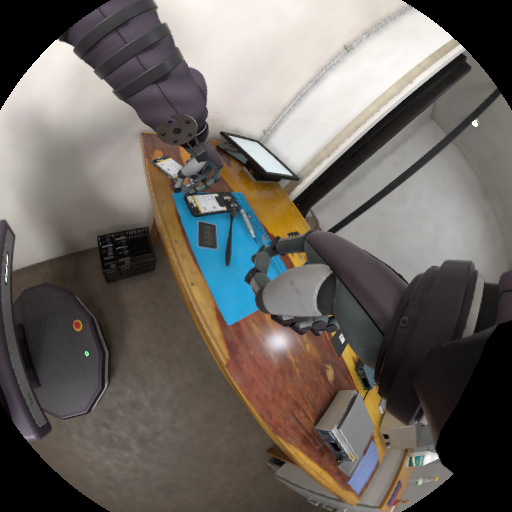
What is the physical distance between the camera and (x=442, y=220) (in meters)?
1.357

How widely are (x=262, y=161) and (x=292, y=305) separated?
67.7cm

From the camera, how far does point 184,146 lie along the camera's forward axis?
25.0 cm

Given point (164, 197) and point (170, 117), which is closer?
point (170, 117)

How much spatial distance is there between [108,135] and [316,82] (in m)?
0.911

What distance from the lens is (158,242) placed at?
43.27 inches

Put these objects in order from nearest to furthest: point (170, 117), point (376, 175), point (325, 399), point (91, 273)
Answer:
point (170, 117) < point (325, 399) < point (91, 273) < point (376, 175)

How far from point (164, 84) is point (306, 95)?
0.851 m

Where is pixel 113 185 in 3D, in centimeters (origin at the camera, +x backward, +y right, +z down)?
(-57.4, -64.2, -31.8)

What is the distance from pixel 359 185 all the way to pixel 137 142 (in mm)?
2614

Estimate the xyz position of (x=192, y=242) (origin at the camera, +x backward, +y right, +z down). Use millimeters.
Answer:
(-375, -140, -30)

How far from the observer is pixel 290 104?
0.636 meters

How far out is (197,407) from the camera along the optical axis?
0.713 metres

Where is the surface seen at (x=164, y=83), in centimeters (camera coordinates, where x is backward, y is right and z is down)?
(-8.8, -8.1, -15.3)

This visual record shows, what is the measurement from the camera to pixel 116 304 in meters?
0.758

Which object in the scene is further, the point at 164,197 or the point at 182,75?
the point at 164,197

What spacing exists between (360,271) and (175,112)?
0.668ft

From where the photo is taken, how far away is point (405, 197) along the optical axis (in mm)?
1689

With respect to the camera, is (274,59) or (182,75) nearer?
(182,75)

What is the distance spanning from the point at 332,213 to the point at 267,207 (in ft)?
7.471

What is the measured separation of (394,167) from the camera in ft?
5.512

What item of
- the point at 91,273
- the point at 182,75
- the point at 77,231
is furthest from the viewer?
the point at 91,273

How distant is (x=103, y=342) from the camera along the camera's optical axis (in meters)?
0.515
